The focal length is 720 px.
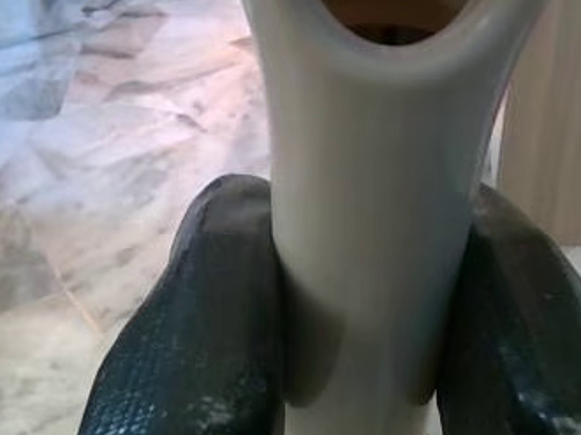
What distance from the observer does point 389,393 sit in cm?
8.6

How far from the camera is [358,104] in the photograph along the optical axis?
61mm

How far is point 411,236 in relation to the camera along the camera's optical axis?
0.07m

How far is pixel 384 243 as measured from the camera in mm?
69

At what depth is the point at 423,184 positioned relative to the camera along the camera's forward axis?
0.07m

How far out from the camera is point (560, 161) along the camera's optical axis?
1.19 m

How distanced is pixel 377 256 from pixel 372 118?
0.049 feet

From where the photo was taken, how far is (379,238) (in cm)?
6.9

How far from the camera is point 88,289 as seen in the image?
1263 millimetres

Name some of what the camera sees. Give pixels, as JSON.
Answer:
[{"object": "cream broom handle", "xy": [400, 92]}]

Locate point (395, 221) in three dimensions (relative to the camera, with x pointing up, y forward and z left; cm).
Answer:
(0.0, 6.7, -1.0)

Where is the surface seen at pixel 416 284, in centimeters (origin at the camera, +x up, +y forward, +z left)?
(-0.7, 7.4, -1.3)

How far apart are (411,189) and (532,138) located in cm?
117.8
